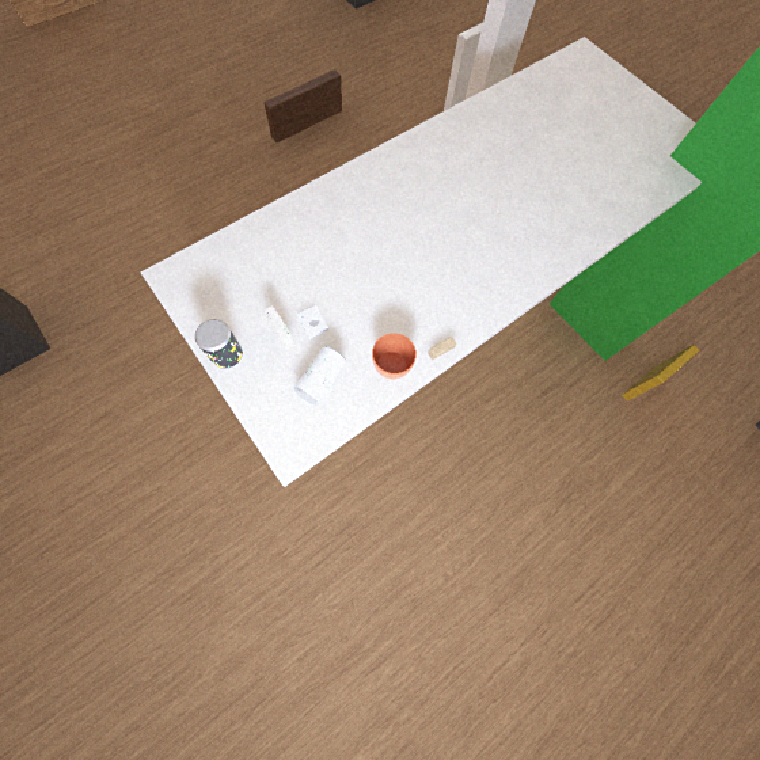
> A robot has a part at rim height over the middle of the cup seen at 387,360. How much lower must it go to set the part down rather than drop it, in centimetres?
About 6.8 cm
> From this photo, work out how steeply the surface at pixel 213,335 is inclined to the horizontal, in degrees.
About 0 degrees
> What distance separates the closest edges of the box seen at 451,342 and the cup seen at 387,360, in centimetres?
About 4.6 cm
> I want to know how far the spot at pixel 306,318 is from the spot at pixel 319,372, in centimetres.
About 17.5 cm
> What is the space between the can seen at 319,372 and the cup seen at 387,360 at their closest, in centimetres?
About 5.8 cm
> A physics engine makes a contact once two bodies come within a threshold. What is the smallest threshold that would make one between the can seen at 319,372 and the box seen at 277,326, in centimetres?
About 7.1 cm
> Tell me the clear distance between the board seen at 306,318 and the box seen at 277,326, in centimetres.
About 3.9 cm
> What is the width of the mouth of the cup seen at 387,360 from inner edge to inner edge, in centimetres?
About 9.4 cm
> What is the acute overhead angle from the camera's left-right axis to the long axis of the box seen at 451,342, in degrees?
About 32 degrees
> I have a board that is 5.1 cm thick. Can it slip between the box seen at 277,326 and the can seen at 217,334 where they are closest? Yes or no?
Yes
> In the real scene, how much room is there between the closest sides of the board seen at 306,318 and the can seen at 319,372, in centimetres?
About 5.5 cm
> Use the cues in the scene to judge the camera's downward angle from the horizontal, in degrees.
About 70 degrees
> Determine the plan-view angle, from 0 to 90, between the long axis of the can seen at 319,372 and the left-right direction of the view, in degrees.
About 59 degrees
